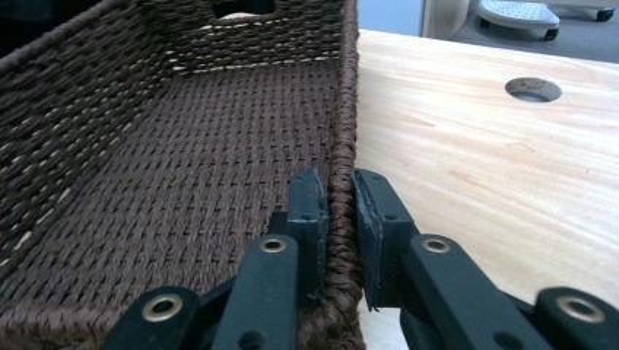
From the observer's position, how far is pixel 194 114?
0.340 m

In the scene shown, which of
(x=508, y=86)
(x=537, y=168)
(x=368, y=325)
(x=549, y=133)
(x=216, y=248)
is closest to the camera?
(x=368, y=325)

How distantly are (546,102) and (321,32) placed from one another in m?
0.245

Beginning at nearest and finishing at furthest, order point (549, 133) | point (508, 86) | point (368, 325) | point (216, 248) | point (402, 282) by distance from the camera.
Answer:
point (402, 282)
point (368, 325)
point (216, 248)
point (549, 133)
point (508, 86)

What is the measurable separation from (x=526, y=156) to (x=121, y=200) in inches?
13.17

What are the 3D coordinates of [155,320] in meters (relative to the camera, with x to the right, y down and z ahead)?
(-0.026, 0.024, 0.053)

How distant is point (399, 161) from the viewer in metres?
0.277

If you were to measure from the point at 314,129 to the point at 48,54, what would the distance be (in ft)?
0.735

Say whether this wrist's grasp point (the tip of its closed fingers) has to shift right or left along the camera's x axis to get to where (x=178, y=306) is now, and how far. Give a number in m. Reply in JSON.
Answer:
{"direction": "left", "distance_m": 0.032}

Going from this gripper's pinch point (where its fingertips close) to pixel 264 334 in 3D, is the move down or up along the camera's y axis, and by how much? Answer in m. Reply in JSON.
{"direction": "down", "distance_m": 0.018}

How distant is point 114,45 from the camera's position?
0.318 metres

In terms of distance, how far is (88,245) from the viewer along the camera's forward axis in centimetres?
22.7

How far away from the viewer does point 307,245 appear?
0.079 metres

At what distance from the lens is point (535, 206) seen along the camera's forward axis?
22.6cm

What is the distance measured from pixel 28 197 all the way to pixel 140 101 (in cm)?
15.9

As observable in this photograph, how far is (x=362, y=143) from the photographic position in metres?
0.300

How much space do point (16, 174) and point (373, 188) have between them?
266mm

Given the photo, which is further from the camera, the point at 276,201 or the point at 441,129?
the point at 441,129

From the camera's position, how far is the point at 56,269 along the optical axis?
0.215 meters

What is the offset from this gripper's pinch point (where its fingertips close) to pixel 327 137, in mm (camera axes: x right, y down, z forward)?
(8, -39, 169)

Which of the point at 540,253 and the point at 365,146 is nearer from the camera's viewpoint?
the point at 540,253

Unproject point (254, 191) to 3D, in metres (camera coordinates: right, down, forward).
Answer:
(-0.042, 0.013, 0.246)

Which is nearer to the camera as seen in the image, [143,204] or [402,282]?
[402,282]

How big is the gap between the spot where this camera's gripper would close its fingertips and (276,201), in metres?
0.127

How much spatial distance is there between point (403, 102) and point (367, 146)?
0.265 ft

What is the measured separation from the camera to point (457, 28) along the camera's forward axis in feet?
5.842

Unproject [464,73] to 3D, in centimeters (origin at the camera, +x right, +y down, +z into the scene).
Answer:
(18.1, -11.7, 36.5)
